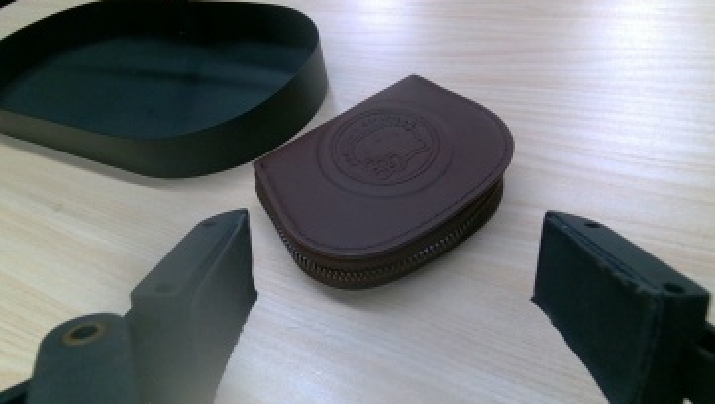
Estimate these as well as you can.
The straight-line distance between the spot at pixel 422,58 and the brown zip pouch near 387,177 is 14.5 centimetres.
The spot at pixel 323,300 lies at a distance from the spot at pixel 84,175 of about 18.1 centimetres.
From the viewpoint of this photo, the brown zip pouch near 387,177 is 18.0 centimetres away.
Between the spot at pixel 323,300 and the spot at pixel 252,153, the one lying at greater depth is the spot at pixel 252,153.
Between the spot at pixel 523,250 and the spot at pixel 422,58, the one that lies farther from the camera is the spot at pixel 422,58.
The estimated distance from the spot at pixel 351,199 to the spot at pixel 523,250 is 7.4 centimetres.
